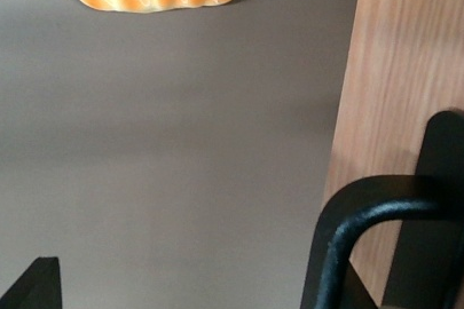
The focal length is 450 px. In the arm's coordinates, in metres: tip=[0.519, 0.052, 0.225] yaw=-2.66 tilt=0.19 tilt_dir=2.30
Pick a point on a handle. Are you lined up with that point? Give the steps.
Handle: at (361, 219)
Where the gripper would land: (191, 70)
Gap right in the picture ≈ 0.050 m
Gap up in the picture ≈ 0.030 m, ignoring height (the point only appears below the landing spot because of the viewpoint)
Picture right, in the arm's axes = (cos(yaw), sin(yaw)) = (cos(-2.66), sin(-2.66)) = (-0.886, -0.463)
Picture up, in the arm's axes = (-sin(yaw), cos(yaw)) = (0.463, -0.886)
Move = gap right × picture right + gap up × picture up = 0.050 × (-0.886, -0.463) + 0.030 × (0.463, -0.886) = (-0.030, -0.050) m
Goal = tip + move = (0.519, 0.052) + (-0.030, -0.050) = (0.489, 0.002) m
Distance to move = √((-0.030)² + (-0.050)²) = 0.058 m
Lined up (within 0.02 m)? 0.058 ≥ 0.02, so no
